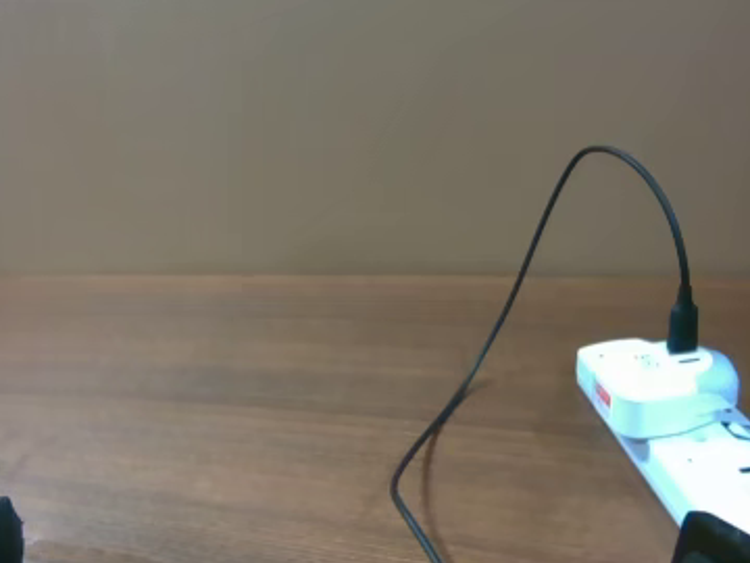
**Question:** If the white adapter at pixel <661, 393> slid a bit rightward in the camera's view, would the room between it and the gripper become larger or smaller?
**Answer:** larger

**Question:** If the gripper moved sideways into the white adapter at pixel <661, 393>, which side of the gripper, right or left, would trail behind the contact, as the camera sees it?
**Answer:** left

